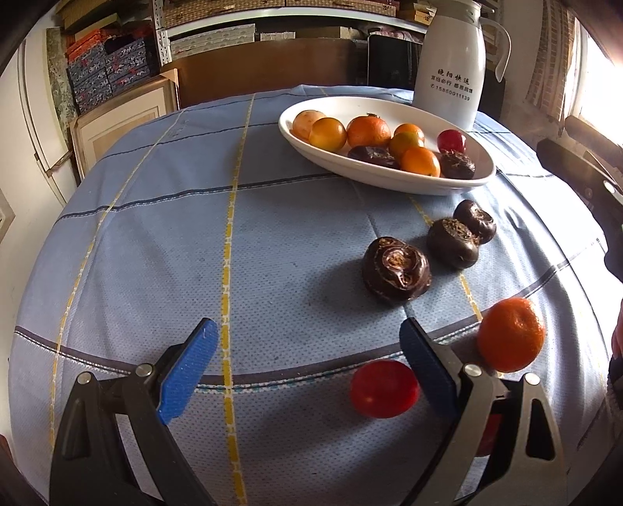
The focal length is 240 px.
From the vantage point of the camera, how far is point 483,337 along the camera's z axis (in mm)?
102

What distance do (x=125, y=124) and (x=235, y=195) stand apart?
3.605ft

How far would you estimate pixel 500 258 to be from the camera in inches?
6.14

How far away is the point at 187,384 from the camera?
7.5 cm

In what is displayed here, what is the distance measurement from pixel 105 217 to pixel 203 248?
0.153m

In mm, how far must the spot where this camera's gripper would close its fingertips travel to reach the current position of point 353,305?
28

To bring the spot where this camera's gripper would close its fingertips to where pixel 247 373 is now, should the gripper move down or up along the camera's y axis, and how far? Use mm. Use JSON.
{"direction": "down", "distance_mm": 26}

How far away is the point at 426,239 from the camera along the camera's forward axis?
0.528 feet

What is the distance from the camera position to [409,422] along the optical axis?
0.092m

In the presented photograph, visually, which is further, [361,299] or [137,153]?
[137,153]

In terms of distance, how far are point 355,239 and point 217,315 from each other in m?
0.106

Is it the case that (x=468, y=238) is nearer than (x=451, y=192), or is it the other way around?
(x=468, y=238)

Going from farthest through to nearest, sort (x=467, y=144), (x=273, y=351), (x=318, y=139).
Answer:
(x=467, y=144)
(x=318, y=139)
(x=273, y=351)

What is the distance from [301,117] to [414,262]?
19.8 centimetres

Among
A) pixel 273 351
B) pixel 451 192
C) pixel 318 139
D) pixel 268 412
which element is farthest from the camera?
pixel 318 139

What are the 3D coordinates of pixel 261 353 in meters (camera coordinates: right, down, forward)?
(-0.024, 0.052, 0.118)

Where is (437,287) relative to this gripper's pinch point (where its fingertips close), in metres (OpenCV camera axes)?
(0.085, -0.014, 0.011)

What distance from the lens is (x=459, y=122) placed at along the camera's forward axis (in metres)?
0.339

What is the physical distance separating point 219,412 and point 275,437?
0.102 ft

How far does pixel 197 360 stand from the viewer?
0.286ft

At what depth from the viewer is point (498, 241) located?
16.7 cm

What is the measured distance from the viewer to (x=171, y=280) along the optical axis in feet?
0.481

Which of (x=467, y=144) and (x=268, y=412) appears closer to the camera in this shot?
(x=268, y=412)

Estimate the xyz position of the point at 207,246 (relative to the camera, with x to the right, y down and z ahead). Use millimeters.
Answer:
(-74, -7, 165)

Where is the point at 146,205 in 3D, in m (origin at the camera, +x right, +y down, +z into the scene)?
(-0.164, -0.051, 0.199)

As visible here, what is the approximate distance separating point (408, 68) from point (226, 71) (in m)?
0.850

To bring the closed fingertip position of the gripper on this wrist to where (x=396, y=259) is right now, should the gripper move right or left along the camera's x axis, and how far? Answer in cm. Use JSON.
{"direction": "right", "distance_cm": 5.1}
